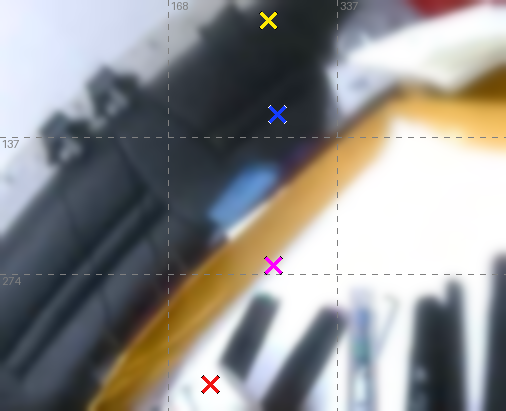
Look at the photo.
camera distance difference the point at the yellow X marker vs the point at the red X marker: 1.082m.
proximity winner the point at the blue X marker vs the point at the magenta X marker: The point at the magenta X marker.
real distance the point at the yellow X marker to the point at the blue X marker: 0.323m.
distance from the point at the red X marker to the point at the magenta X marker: 0.125m.
